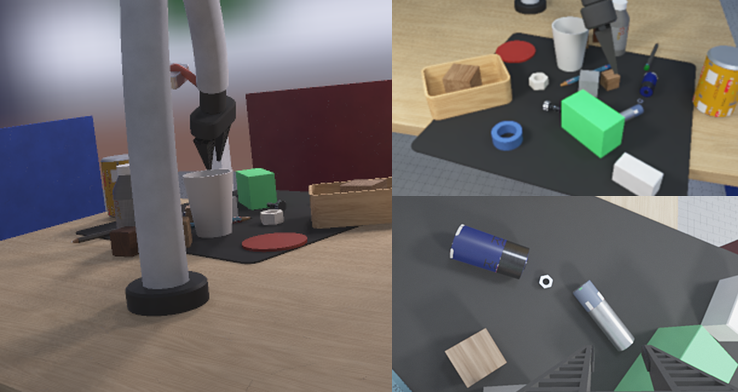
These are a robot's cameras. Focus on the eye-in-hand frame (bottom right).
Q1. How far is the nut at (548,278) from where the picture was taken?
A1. 23.6 centimeters

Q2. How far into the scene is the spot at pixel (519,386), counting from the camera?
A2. 21.2 centimeters

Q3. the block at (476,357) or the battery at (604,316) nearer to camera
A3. The block

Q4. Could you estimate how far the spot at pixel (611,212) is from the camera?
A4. 26.8 centimeters

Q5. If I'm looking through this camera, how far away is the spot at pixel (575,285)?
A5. 24.5 centimeters

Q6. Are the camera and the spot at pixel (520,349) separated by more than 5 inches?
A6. Yes

